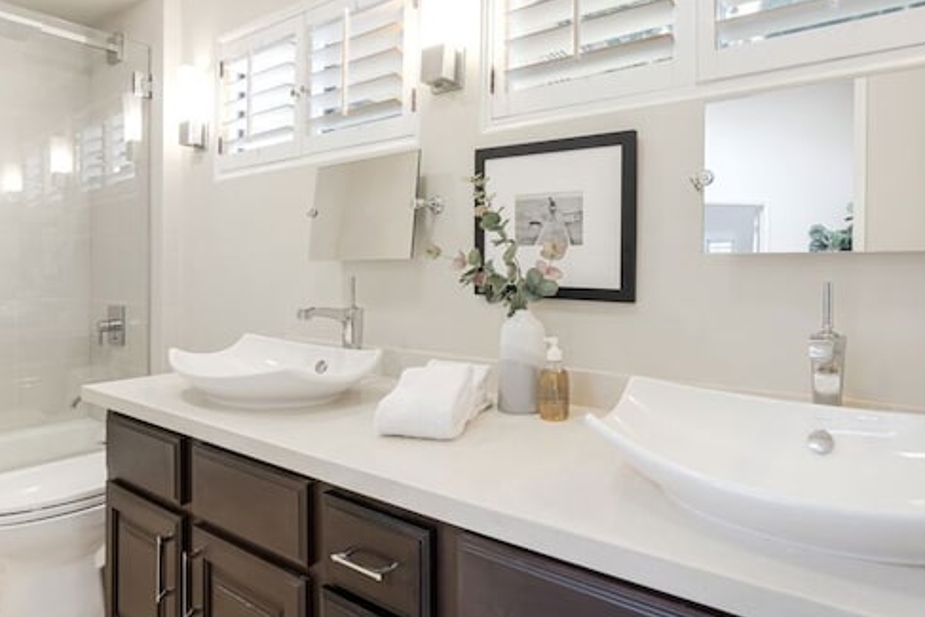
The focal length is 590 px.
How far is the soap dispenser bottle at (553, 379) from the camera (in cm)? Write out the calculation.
Endpoints: (551, 336), (554, 421)
True span: about 18.9 cm
Apparent span = sqrt((554 - 551)^2 + (421 - 336)^2) = 85 px
Depth = focal length * true span / apparent span = 590 * 18.9 / 85 = 131.2 cm
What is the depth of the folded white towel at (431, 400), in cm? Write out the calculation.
Endpoints: (378, 402), (488, 402)
True span: about 22.4 cm
Apparent span = 488 - 378 = 110 px
Depth = focal length * true span / apparent span = 590 * 22.4 / 110 = 120.1 cm
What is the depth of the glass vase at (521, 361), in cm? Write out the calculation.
Endpoints: (526, 309), (515, 414)
True span: about 24.7 cm
Apparent span = sqrt((526 - 515)^2 + (414 - 309)^2) = 106 px
Depth = focal length * true span / apparent span = 590 * 24.7 / 106 = 137.5 cm
